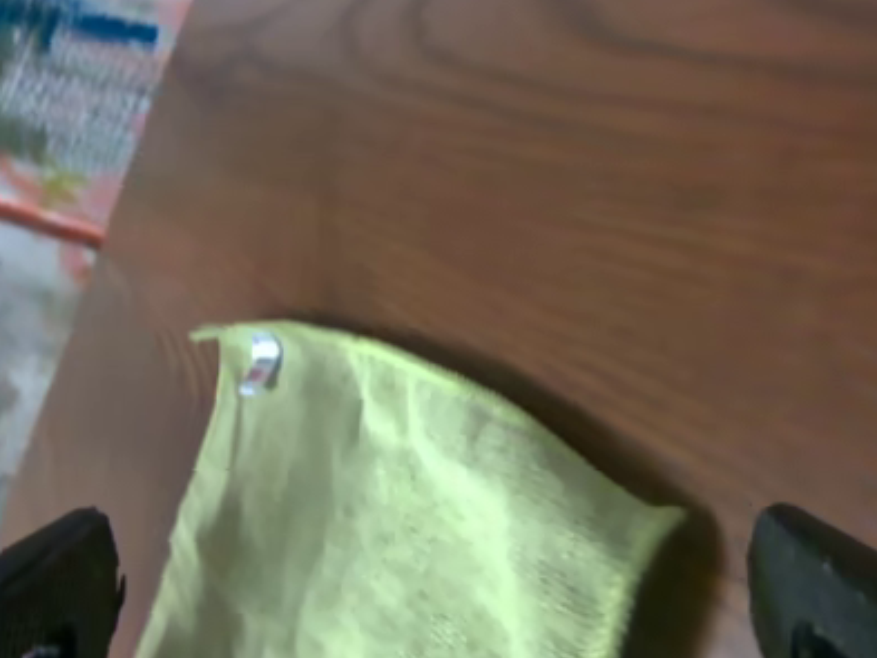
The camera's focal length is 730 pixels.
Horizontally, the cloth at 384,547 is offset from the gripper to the left.
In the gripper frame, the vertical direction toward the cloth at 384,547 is down.
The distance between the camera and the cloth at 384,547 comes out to 257 millimeters.
